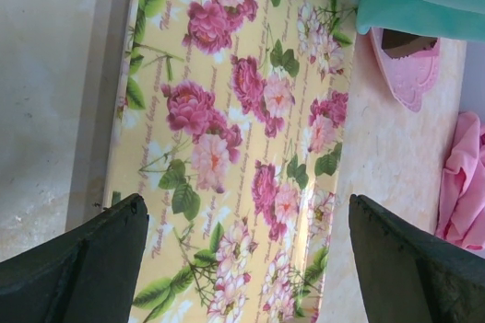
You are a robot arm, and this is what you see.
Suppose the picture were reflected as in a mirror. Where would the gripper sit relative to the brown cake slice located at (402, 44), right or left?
right
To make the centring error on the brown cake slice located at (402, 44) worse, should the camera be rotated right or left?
left
